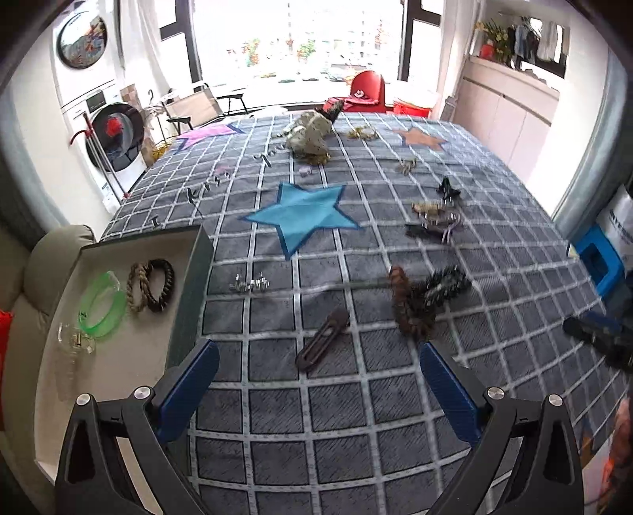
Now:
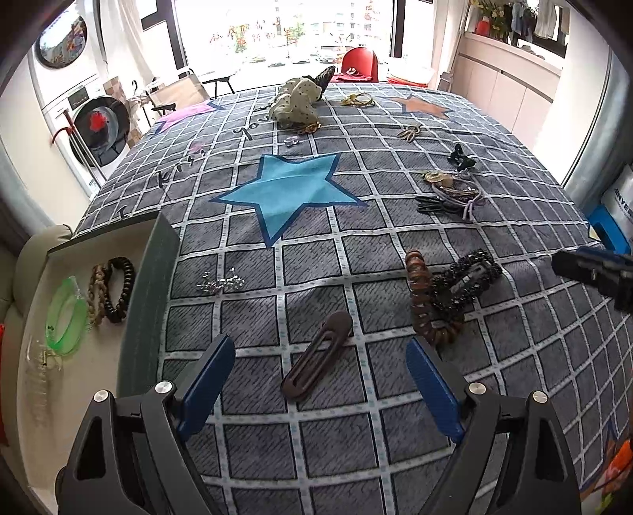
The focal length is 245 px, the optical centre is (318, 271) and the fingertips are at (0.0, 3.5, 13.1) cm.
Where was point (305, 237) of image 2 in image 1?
[315, 253]
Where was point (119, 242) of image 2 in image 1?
[158, 246]
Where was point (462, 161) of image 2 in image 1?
[448, 193]
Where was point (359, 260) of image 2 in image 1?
[356, 272]
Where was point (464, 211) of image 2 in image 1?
[443, 236]
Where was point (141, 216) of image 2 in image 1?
[178, 227]
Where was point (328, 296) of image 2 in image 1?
[332, 297]
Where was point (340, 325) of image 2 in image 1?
[340, 318]
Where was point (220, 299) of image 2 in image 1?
[249, 296]
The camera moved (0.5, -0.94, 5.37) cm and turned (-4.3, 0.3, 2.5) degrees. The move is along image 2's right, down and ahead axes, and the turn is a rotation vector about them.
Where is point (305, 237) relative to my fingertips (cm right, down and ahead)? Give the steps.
Same point in image 1: (315, 253)
Lens distortion: small
Without the rotation = (315, 253) rotated by (4.3, -0.3, -2.5) degrees = (312, 235)
Parallax in x = 312 − 305 = 7 px, too small to triangulate
Depth by eye ≈ 17.8 cm
Right of the camera = (x − centre x) × depth / focal length = (305 − 318) × 17.8 / 245 = -0.9 cm
Down from the camera = (y − centre y) × depth / focal length = (237 − 271) × 17.8 / 245 = -2.5 cm
From the fingertips = (right, down, depth) − fingertips = (-0.9, -2.5, 17.8) − (0.0, 3.5, 13.1) = (-0.9, -6.0, 4.7) cm
Between the fingers? no
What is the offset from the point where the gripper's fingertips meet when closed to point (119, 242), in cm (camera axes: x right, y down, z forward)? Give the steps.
Same point in image 1: (158, 246)
Lens distortion: too large to triangulate
Depth by eye ≈ 16.1 cm
Right of the camera ≈ -17.5 cm
Down from the camera ≈ -2.5 cm
From the fingertips = (right, down, depth) − fingertips = (-17.5, -2.5, 16.1) − (0.0, 3.5, 13.1) = (-17.5, -6.0, 3.0) cm
Between the fingers? no
